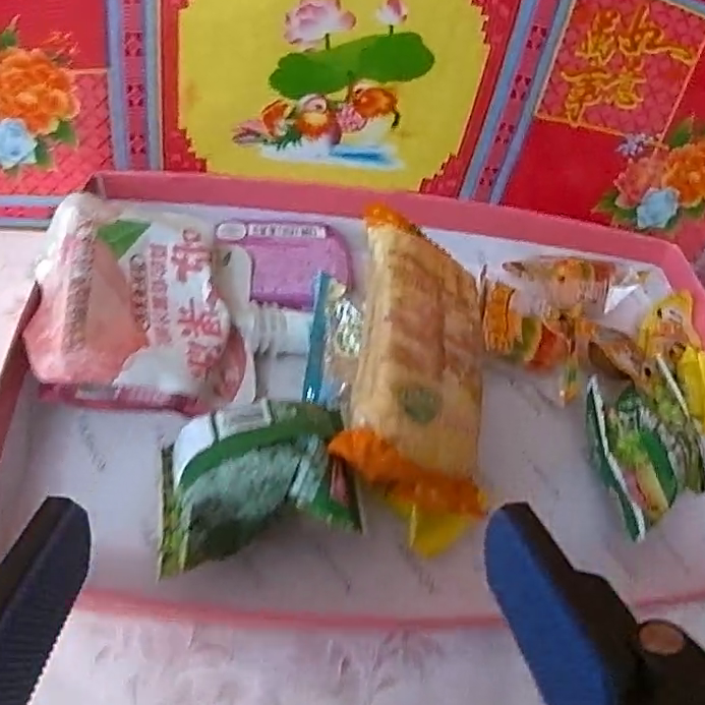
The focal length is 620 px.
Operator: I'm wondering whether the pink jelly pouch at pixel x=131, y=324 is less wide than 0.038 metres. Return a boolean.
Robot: False
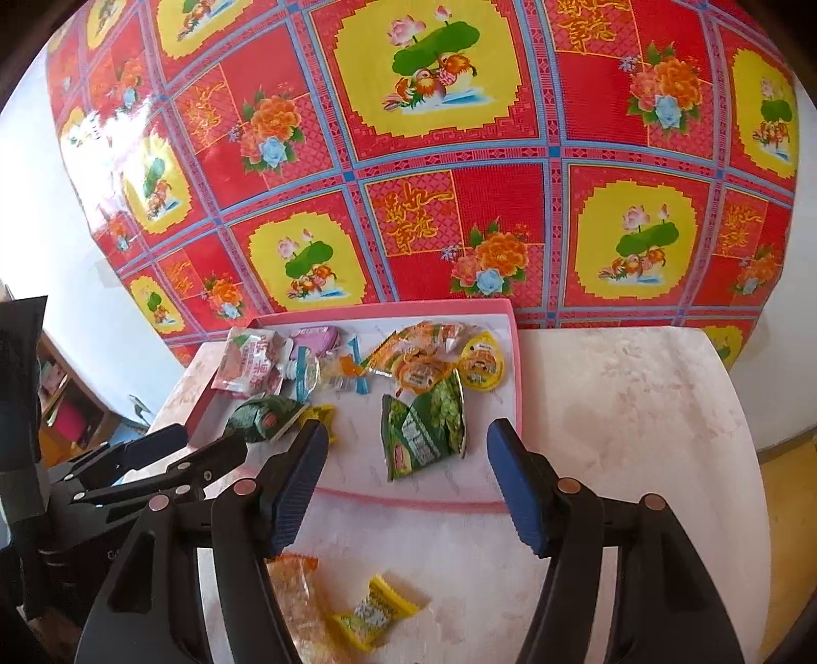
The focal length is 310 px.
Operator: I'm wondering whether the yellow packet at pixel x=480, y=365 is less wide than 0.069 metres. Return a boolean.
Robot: True
